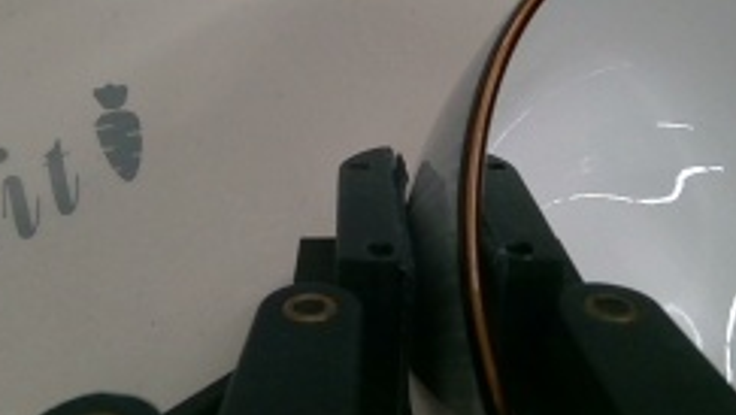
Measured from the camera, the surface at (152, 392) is 11.5 cm away.
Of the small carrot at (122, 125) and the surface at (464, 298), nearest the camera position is the surface at (464, 298).
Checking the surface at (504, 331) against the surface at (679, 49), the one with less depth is the surface at (504, 331).
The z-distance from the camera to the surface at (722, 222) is 13.7 cm.
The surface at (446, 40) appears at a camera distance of 15.7 cm.
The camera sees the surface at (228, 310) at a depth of 12.3 cm.
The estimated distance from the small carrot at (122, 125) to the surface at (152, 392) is 5.0 cm.
